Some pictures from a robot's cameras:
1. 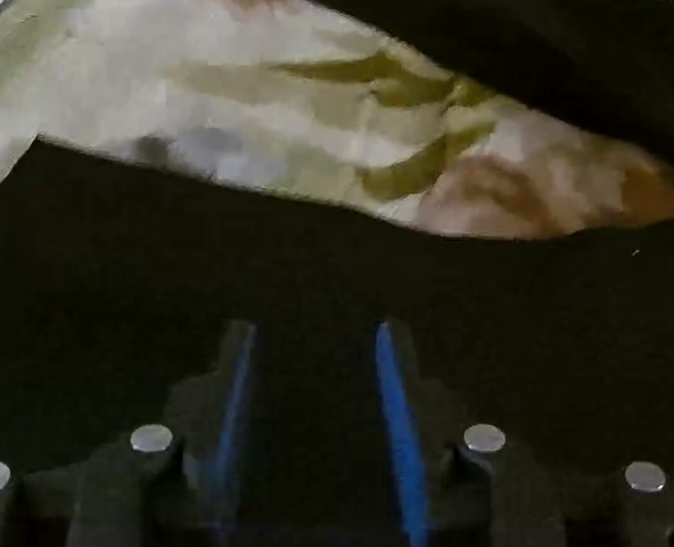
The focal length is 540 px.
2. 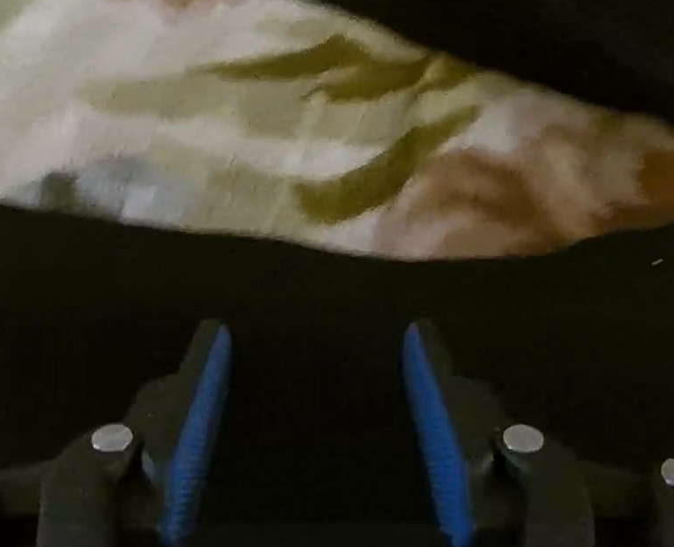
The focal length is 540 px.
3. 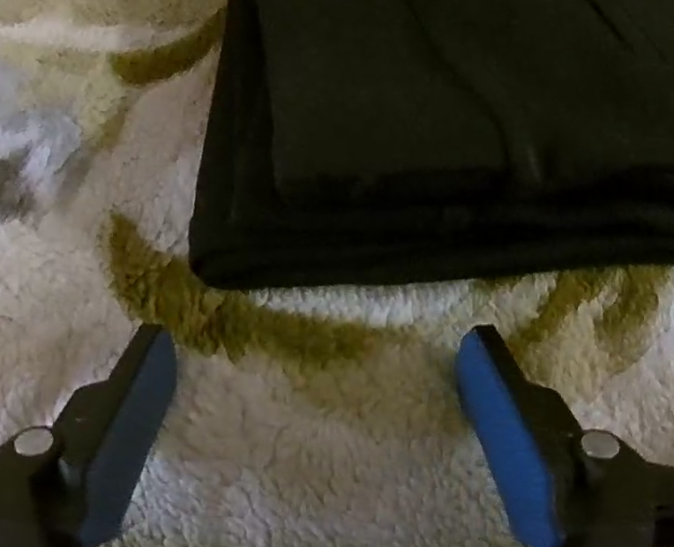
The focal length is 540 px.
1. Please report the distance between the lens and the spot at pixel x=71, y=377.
Approx. 0.113 metres.
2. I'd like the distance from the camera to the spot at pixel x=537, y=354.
Approx. 0.125 metres.
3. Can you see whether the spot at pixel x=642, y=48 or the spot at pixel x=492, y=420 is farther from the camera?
The spot at pixel x=642, y=48.
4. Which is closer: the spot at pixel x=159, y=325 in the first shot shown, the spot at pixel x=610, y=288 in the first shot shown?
The spot at pixel x=159, y=325 in the first shot shown.
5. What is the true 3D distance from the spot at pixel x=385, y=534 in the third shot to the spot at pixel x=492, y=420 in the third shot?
Approx. 0.032 metres.
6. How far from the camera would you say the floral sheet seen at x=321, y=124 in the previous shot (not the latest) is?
Approx. 0.189 metres.
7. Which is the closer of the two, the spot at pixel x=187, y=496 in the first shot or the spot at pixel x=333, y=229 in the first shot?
The spot at pixel x=187, y=496 in the first shot.
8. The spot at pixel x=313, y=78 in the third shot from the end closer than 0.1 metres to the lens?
No.
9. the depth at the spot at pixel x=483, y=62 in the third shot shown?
Approx. 0.130 metres.
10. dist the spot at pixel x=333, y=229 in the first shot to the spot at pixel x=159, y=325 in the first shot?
Approx. 0.066 metres.
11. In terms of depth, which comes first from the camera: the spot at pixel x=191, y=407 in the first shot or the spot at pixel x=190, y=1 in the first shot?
The spot at pixel x=191, y=407 in the first shot.
